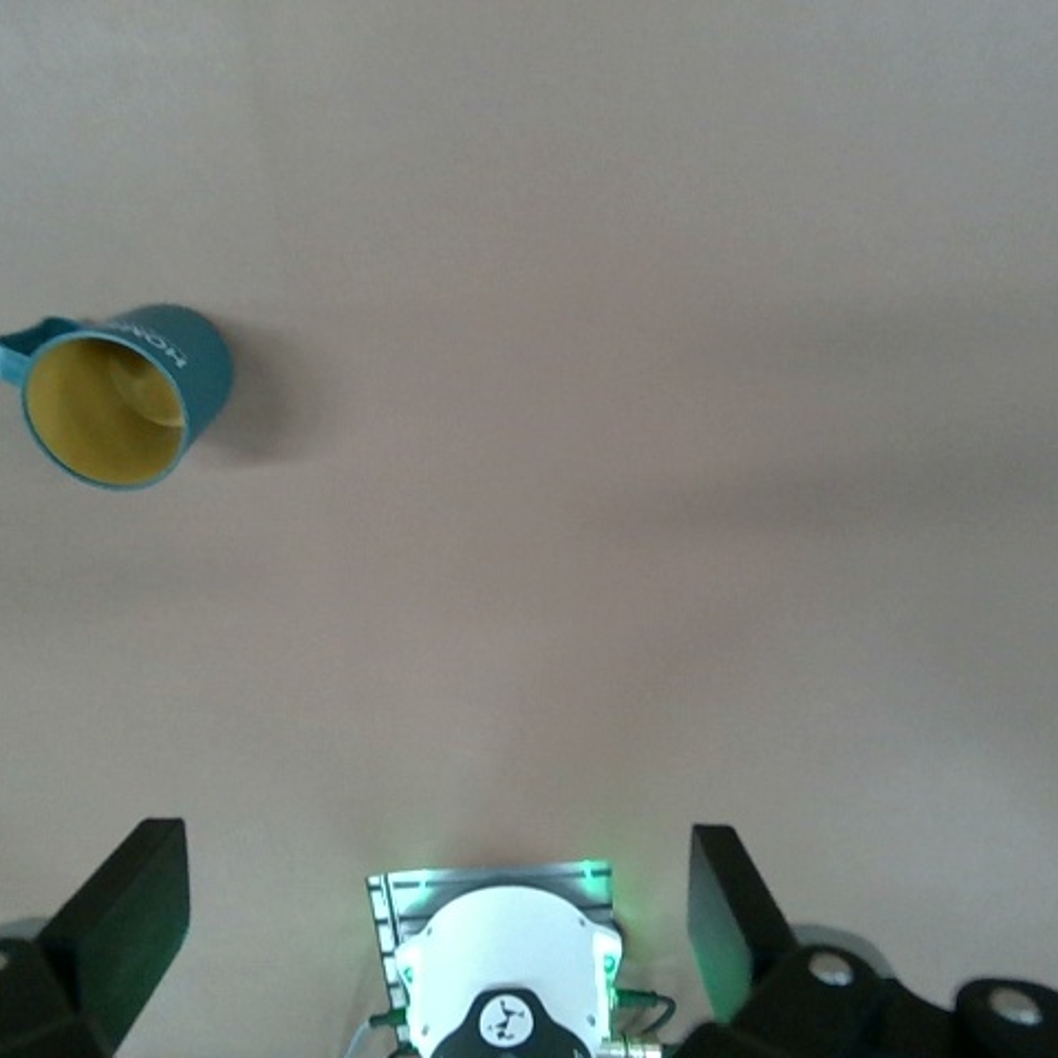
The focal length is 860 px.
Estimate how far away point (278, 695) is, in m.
0.61
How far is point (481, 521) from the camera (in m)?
0.55
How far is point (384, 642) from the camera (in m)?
0.59
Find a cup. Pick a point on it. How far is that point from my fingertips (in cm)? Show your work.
Where the fingertips would meet: at (447, 843), depth ≈ 16.4 cm
Cup: at (124, 391), depth ≈ 50.7 cm
Forward = object depth - fingertip depth = 50.7 - 16.4 = 34.3 cm
Right of the fingertips ≈ -21.6 cm
Down from the fingertips ≈ -14.4 cm
Straight-line distance = sqrt(forward^2 + right^2 + down^2) = sqrt(34.3^2 + (-21.6)^2 + (-14.4)^2) = 43.0 cm
